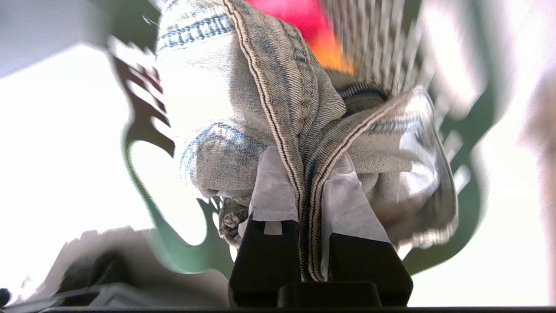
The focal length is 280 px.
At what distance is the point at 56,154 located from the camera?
0.531 metres

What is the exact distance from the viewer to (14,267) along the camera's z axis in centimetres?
55.9

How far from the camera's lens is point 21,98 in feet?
1.689

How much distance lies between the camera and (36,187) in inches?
21.48

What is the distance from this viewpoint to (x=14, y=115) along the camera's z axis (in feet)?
1.738

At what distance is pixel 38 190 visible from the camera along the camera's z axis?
543 mm

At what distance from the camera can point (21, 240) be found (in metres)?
0.560

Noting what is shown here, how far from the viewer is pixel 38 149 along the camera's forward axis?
21.23 inches

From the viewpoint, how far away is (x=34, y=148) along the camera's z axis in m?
0.539
